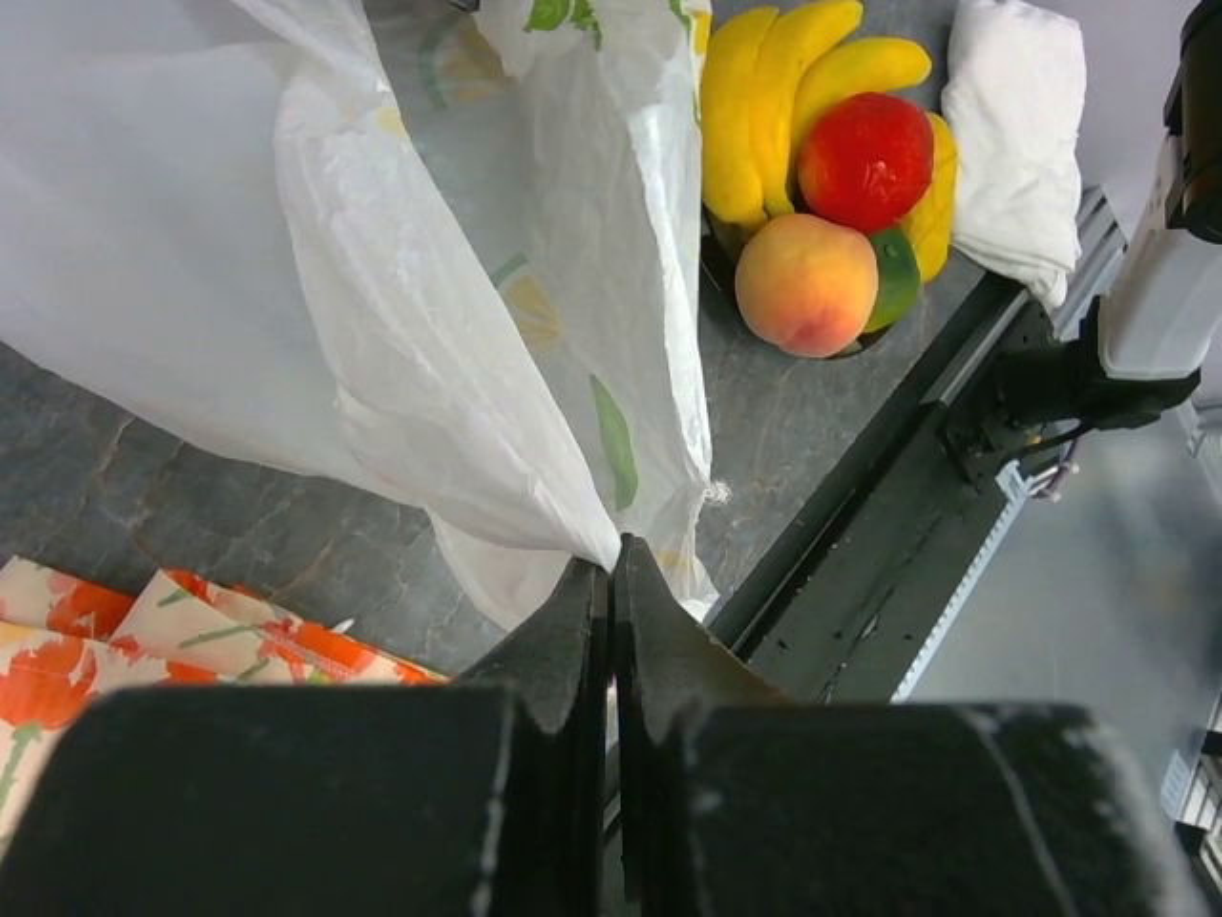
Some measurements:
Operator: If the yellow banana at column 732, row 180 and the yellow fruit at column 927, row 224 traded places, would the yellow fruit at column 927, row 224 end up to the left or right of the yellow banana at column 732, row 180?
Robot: Left.
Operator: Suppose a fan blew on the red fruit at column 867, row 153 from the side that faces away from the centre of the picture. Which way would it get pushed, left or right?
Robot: Left.
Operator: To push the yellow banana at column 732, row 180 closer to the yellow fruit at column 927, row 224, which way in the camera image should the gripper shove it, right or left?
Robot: Right.
